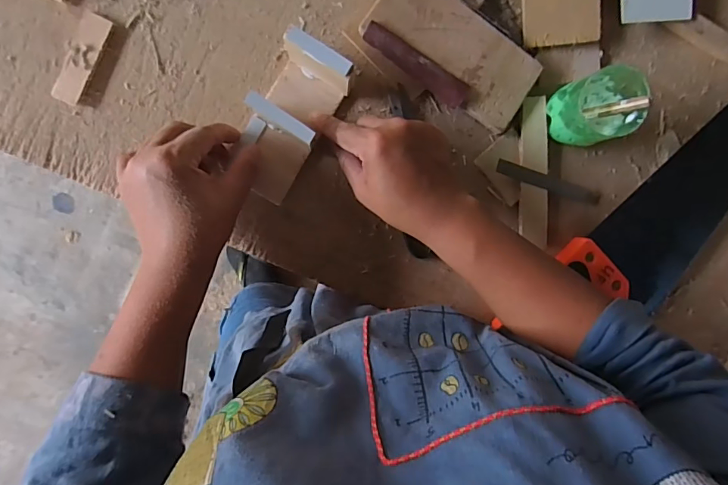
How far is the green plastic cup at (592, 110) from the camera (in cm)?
38.5
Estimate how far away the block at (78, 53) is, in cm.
35.9
